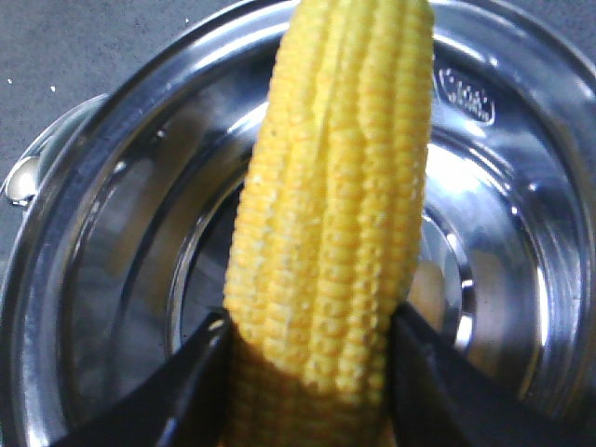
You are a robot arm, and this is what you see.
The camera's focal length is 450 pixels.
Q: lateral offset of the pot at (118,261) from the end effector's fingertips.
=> Left: 8.8 centimetres.
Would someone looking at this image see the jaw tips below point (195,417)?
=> No.
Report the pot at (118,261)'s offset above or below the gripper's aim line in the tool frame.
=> Down: 2.9 centimetres.
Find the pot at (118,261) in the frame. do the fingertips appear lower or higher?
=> Lower.
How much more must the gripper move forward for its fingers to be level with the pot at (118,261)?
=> About 10.3 centimetres.
